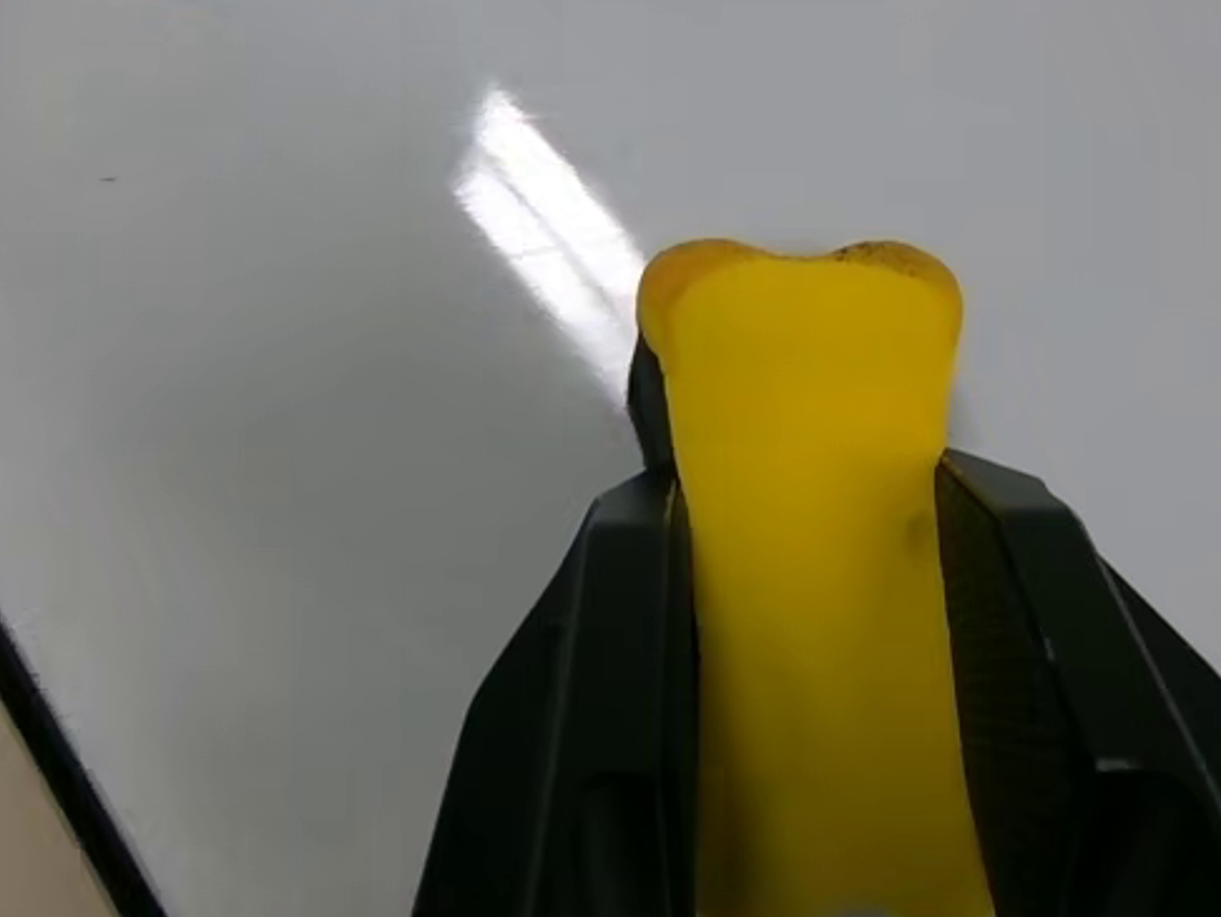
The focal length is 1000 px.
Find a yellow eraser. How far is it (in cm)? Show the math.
Location: (807, 561)
Opposite edges: (800, 255), (832, 915)
Apparent span = √((832 - 800)² + (915 - 255)²) = 661 px
Actual span ≈ 6.3 cm
Distance = focal length × actual span / apparent span = 1000 × 6.3 / 661 = 9.5 cm
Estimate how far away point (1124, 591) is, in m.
0.073
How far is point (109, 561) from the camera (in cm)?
12.1
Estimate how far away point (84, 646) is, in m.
0.117
